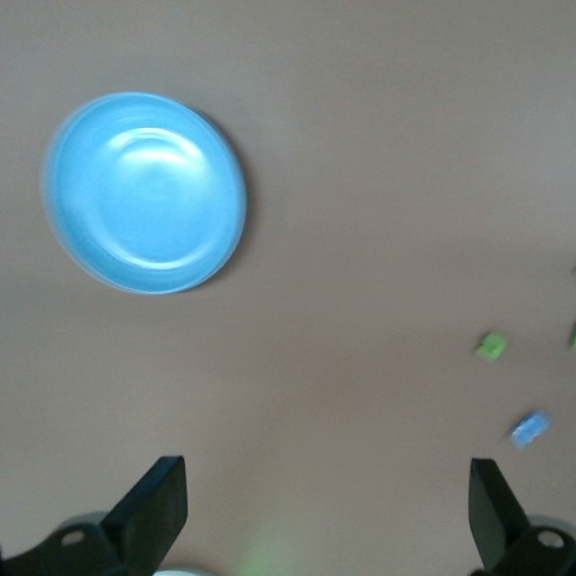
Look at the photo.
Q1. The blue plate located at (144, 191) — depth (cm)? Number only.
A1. 50.1

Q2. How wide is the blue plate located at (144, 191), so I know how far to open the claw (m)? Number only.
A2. 0.208

